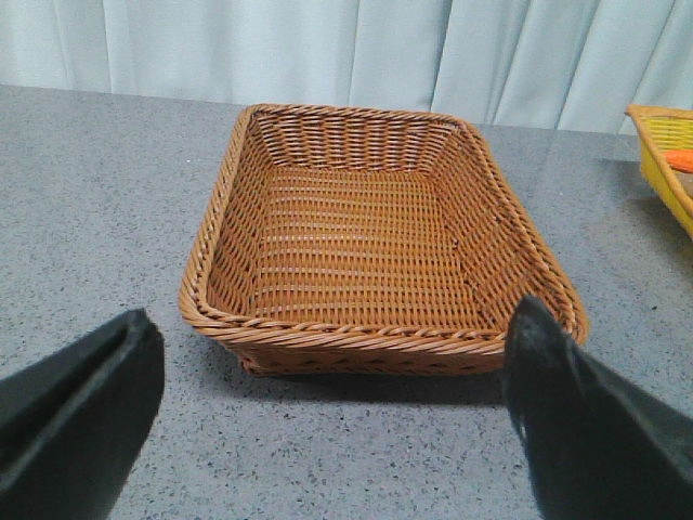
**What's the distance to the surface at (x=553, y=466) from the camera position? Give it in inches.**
3.4 inches.

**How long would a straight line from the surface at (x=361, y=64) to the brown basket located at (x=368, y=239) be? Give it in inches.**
13.0 inches.

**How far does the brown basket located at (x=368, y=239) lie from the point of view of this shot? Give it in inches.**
18.2 inches.

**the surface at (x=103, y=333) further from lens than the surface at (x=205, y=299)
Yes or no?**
No.

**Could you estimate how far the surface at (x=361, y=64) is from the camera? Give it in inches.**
27.5 inches.

